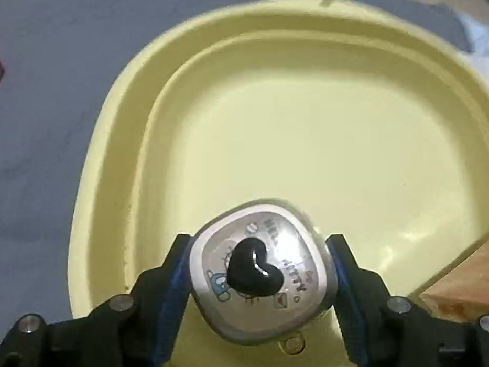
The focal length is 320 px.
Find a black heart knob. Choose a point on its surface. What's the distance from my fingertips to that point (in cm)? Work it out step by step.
Where the fingertips would meet: at (254, 245), depth ~ 13.1 cm
Black heart knob: at (261, 271), depth ~ 8.8 cm
Forward = object depth - fingertip depth = 8.8 - 13.1 = -4.3 cm
Right of the fingertips ~ 0.2 cm
Down from the fingertips ~ -0.4 cm
Total distance = sqrt(forward**2 + right**2 + down**2) = sqrt((-4.3)**2 + 0.2**2 + (-0.4)**2) = 4.3 cm
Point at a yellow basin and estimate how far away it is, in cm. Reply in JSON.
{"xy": [314, 110], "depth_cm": 19.6}
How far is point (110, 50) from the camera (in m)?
0.214
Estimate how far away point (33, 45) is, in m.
0.215
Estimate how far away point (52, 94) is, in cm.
19.6
